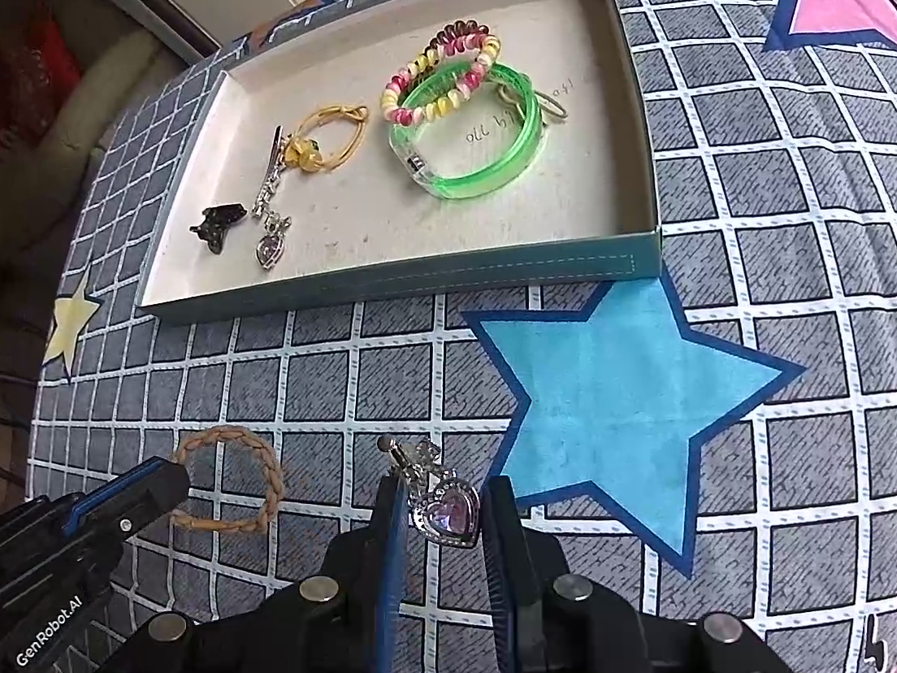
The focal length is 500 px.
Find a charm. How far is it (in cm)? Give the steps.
Position in the image: (447, 511)
Endpoints: (416, 445), (461, 548)
Span in the image = sqrt((461 - 416)^2 + (548 - 445)^2) = 112 px
True span ≈ 3.0 cm
Distance from the camera = focal length * true span / span in the image = 500 * 3.0 / 112 = 13.4 cm
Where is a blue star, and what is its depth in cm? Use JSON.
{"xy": [623, 394], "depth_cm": 18.1}
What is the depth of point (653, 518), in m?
0.164
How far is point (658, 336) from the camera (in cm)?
18.1
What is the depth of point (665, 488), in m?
0.166
